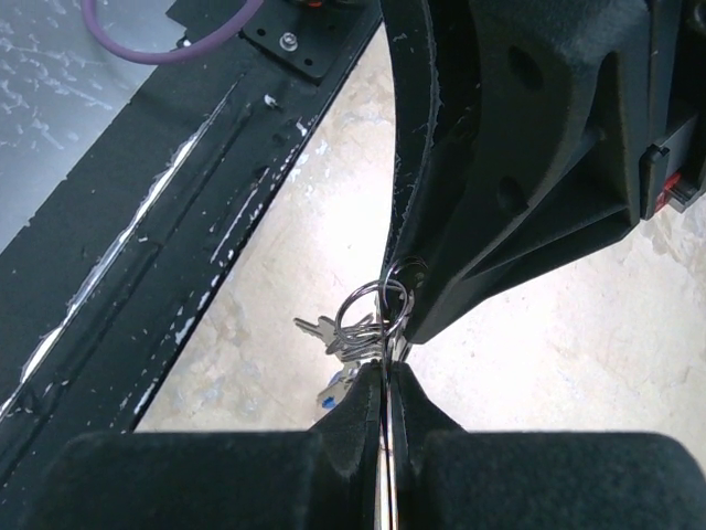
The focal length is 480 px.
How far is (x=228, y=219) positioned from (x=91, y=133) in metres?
0.10

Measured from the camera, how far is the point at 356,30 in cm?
39.8

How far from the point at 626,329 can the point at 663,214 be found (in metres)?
0.13

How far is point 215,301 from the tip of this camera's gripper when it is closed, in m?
0.20

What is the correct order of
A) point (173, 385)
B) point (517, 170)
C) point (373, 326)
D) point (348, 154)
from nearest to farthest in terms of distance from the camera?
point (517, 170), point (373, 326), point (173, 385), point (348, 154)

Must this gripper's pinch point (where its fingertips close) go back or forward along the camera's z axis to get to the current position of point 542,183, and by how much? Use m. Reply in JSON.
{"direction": "back", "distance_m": 0.060}

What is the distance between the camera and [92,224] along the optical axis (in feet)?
1.01

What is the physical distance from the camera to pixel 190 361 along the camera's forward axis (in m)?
0.31

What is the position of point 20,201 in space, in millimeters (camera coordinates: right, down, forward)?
(-197, -38, 300)

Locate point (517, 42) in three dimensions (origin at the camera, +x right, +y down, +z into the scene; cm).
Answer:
(2.4, -3.2, 6.7)

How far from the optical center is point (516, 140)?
0.277ft

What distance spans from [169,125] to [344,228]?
138mm

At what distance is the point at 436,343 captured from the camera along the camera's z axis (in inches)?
13.90

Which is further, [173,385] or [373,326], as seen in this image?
[173,385]

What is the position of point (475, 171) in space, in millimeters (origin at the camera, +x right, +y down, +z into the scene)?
(27, -21, 104)

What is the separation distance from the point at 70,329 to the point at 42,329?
13mm

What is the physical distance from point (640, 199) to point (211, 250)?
269 millimetres

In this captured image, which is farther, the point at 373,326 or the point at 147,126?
the point at 147,126

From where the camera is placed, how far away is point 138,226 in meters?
0.32

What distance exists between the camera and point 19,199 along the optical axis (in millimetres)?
300

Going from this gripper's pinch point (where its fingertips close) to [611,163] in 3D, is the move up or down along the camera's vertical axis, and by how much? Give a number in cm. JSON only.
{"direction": "up", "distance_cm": 5.1}

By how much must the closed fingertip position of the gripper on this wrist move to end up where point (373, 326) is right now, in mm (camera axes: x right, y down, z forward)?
(-4, -8, 13)

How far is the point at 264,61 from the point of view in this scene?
0.37 meters

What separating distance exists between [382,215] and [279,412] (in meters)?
0.16

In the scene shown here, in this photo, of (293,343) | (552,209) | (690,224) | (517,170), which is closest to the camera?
(517,170)

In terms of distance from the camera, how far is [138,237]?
1.030ft

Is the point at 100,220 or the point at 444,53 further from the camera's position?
the point at 100,220
